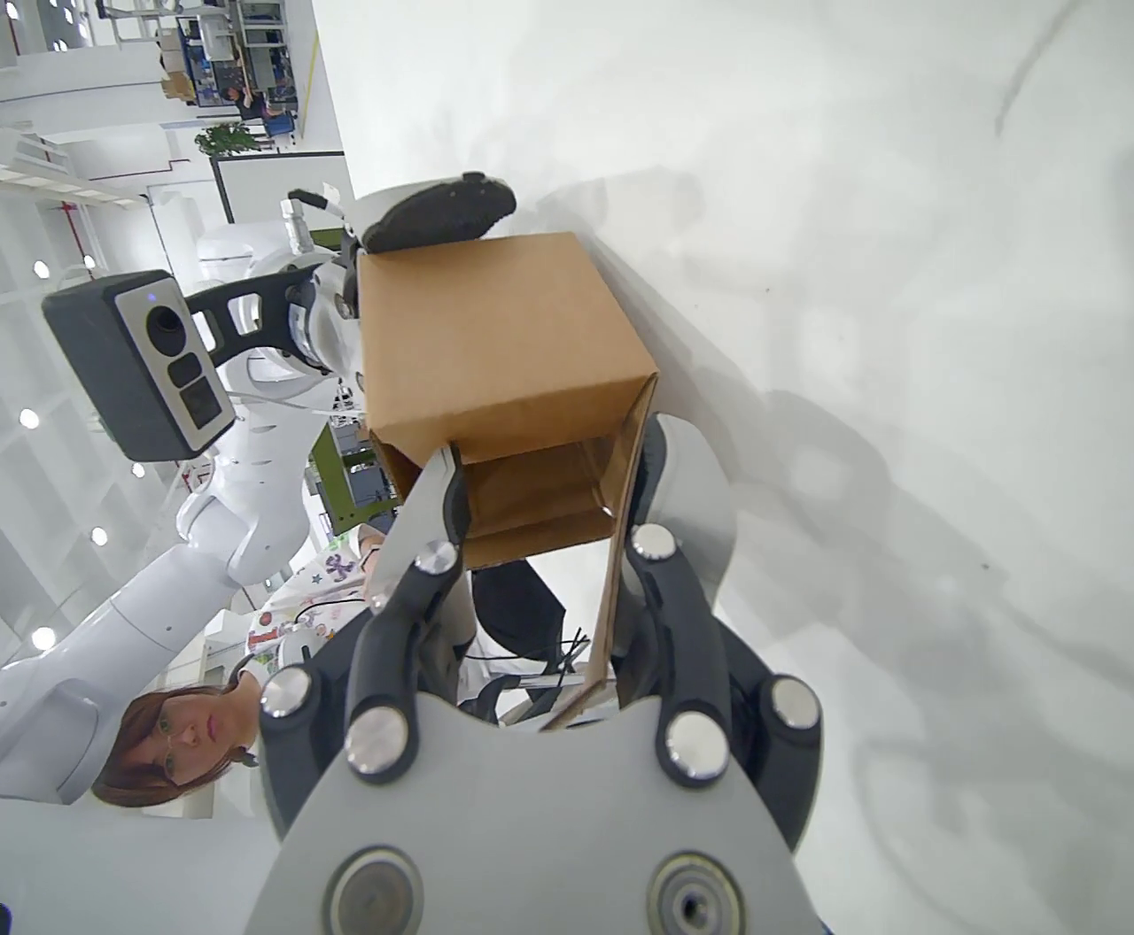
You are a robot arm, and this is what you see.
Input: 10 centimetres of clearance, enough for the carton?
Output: yes
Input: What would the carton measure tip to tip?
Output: About 11.6 centimetres.
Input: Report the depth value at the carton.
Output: The depth is 12.4 centimetres.
